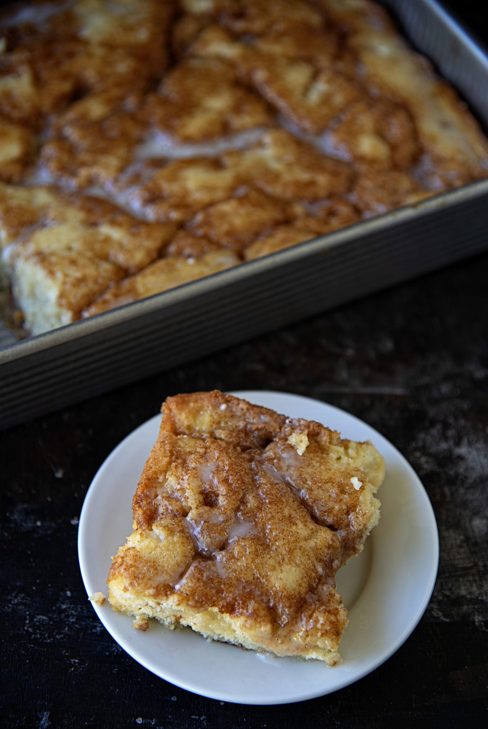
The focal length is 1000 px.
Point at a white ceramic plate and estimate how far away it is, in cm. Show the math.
Position in the image: (360, 583)
Edge pixels: (83, 577), (436, 572)
Size in the image = √((436 - 83)² + (577 - 572)²) = 353 px
Actual size ≈ 16.0 cm
Depth = focal length × actual size / size in the image = 1000 × 16.0 / 353 = 45.3 cm
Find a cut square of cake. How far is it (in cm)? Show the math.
Position in the image: (247, 526)
Edge pixels: (184, 625), (311, 421)
Size in the image = √((311 - 184)² + (625 - 421)²) = 240 px
Actual size ≈ 10.7 cm
Depth = focal length × actual size / size in the image = 1000 × 10.7 / 240 = 44.6 cm
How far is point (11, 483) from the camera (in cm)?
52.6
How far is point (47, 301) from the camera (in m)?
0.563
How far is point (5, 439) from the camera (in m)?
0.547
